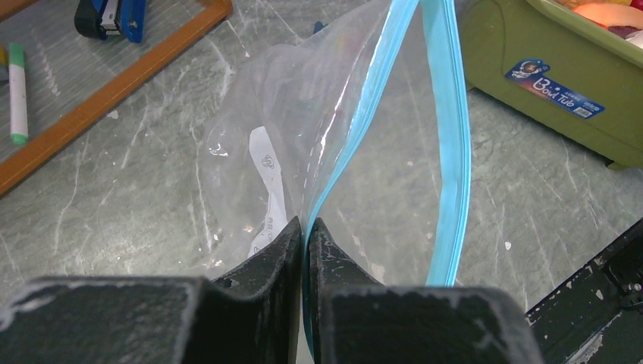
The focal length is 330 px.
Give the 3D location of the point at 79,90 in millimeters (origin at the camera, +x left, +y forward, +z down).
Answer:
(279, 373, -108)

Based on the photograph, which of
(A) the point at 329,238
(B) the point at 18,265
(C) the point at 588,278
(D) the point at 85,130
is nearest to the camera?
(A) the point at 329,238

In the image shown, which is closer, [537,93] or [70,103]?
[70,103]

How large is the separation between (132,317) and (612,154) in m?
0.599

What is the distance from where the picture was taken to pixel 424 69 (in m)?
0.483

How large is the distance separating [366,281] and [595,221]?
518 mm

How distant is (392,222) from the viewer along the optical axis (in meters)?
0.392

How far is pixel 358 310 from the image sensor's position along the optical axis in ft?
0.105

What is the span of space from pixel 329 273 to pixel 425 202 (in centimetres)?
34.7

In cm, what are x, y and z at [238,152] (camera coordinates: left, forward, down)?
(9.6, 38.2, -3.7)

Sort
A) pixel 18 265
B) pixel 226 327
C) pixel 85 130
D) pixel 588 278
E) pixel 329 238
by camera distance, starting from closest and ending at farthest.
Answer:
pixel 226 327
pixel 329 238
pixel 18 265
pixel 85 130
pixel 588 278

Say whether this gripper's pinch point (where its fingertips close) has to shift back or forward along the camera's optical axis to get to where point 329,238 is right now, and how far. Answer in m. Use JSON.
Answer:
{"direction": "back", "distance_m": 0.032}

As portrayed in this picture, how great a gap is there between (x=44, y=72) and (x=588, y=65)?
2.011 ft

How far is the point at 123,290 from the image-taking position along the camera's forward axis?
3.3 cm

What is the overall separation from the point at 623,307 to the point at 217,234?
19.76 inches

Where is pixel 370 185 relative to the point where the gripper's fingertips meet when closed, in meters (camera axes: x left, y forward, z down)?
(-0.067, 0.254, -0.016)

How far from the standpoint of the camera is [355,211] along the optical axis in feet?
1.273

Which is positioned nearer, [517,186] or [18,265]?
[18,265]

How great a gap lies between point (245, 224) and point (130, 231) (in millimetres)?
117

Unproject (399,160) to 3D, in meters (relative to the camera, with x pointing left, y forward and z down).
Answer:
(-0.101, 0.423, -0.031)

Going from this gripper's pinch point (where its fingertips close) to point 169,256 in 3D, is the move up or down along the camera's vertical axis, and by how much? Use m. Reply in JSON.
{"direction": "down", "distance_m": 0.057}

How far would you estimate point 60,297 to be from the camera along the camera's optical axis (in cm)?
3.2

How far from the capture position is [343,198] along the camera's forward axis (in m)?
0.391

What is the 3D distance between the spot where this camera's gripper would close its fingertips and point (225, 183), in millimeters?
244

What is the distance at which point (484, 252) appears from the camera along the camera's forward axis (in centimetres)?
40.0

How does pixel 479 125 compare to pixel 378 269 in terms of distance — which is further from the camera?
pixel 479 125

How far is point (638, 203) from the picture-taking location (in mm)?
470
